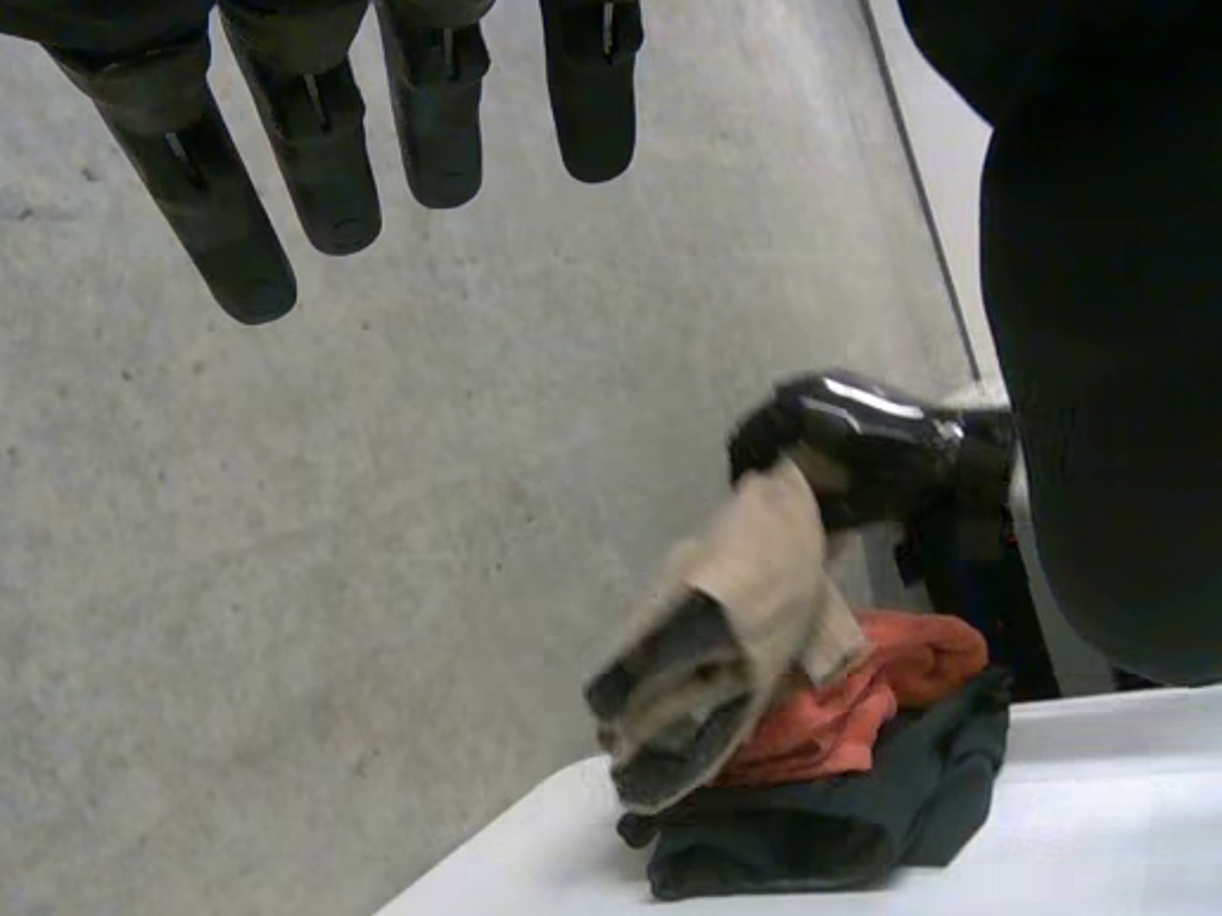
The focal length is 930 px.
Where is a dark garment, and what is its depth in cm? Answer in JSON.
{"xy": [838, 831], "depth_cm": 52.2}
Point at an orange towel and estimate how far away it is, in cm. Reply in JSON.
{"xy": [928, 653], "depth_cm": 61.7}
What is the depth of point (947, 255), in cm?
256.8
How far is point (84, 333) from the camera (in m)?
0.64
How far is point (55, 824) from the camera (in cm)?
56.4
